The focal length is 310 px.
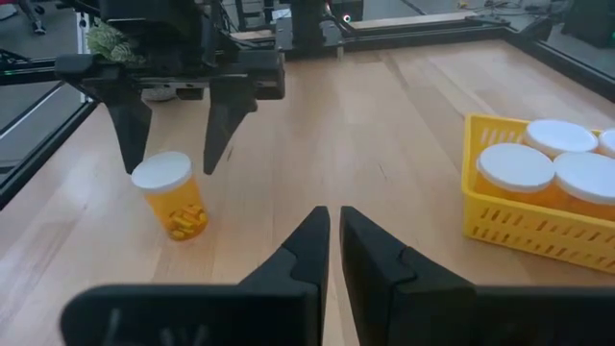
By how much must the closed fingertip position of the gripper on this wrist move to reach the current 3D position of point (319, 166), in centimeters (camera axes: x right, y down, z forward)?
(0.4, -2.5, 22.5)

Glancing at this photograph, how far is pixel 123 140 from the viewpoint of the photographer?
0.250 metres

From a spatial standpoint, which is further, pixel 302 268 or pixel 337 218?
pixel 337 218

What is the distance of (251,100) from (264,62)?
0.127ft

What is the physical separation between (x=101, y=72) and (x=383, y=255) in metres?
0.271

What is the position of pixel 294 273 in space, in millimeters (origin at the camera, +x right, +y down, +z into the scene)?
(-2, 20, 62)

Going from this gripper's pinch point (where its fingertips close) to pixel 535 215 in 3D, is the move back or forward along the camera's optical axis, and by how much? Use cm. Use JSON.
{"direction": "forward", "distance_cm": 9.4}

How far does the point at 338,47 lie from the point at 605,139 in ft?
1.382

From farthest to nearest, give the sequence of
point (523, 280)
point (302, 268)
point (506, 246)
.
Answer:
1. point (506, 246)
2. point (523, 280)
3. point (302, 268)

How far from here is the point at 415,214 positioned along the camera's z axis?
274mm

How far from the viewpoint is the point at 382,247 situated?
0.244ft

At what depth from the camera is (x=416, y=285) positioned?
0.190 ft

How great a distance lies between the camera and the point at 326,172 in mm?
327

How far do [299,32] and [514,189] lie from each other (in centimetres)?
47.5

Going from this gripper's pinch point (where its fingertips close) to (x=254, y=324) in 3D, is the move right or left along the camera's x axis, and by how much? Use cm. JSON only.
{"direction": "left", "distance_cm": 1.6}

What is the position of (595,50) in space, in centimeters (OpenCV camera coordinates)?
(249.1, -104.9, 267.0)

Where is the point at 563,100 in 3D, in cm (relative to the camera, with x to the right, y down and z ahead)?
(33.8, -9.4, 40.5)

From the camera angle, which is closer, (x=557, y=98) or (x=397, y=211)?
(x=397, y=211)

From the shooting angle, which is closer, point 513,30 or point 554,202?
point 554,202

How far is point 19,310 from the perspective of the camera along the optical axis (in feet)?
0.746

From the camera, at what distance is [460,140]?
0.352 meters

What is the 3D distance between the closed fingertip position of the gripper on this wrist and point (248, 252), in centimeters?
16.4

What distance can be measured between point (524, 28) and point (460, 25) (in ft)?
0.358

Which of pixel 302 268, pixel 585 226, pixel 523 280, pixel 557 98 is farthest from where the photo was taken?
pixel 557 98

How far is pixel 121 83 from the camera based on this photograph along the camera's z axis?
24.9 cm

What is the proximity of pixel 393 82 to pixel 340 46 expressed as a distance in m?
0.141

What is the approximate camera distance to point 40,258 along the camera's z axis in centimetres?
26.3
